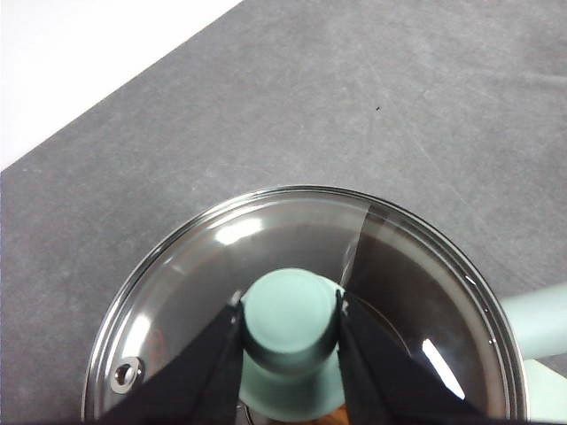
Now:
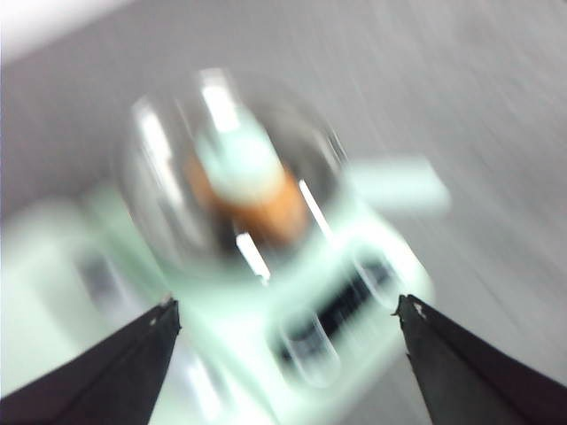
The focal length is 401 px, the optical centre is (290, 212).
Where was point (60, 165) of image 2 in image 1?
[51, 314]
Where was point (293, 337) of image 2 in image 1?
out of view
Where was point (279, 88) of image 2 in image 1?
[317, 163]
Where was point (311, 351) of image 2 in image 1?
out of view
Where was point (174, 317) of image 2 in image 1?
on the gripper
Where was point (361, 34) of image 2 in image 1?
[404, 80]
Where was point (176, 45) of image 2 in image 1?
[187, 136]
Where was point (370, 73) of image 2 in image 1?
[429, 123]
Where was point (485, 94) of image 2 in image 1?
out of view
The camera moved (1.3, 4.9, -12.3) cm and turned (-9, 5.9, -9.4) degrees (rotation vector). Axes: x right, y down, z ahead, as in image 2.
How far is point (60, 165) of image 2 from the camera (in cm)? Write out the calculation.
Same point in image 1: (51, 314)
Lens distortion: small
Without the rotation = (51, 314) rotated by (9, -5.9, 9.4) degrees = (-12, 209)
Parallax in x = -12 − 60 = -72 px
Pixels from centre = -12 − 290 = -302 px
Depth = (focal length × move right − pixels from centre × move ahead) / parallax = (401 × 1.3 − (-302) × (-12.3)) / (-72) = (521.3 − 3714.6) / (-72) = -3193.3 / (-72) = 44.4 cm
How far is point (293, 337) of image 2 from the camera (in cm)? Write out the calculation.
Same point in image 1: out of view, so can't triangulate
Depth by eye ≈ 31.4 cm
